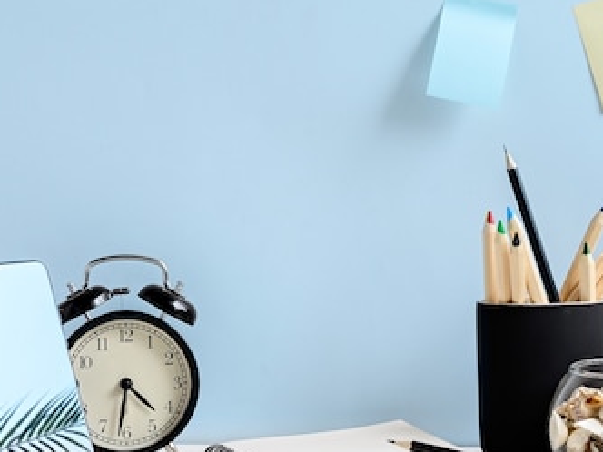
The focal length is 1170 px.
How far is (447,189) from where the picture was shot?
1.20 metres

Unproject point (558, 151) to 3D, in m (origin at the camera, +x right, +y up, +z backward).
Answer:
(0.27, 0.08, -1.20)

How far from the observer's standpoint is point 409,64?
1198 mm

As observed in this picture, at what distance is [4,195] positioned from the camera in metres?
1.18

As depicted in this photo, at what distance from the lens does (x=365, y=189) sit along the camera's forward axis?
120 cm

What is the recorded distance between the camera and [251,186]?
1.20m

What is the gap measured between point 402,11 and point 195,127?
0.24 m

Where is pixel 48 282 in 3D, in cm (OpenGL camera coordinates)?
(-23, -5, -106)

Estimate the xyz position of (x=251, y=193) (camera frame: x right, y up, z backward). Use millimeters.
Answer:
(-51, 33, -1197)

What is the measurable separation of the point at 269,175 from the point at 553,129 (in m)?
0.30

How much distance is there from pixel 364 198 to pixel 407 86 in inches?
4.9

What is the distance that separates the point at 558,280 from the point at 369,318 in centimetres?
20

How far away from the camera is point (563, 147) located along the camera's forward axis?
120cm

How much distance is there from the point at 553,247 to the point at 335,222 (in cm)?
23

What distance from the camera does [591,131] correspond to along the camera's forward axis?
1203 mm

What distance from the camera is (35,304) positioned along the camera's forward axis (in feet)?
3.42

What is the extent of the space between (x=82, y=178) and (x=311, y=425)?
0.34 metres

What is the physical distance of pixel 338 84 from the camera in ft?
3.92
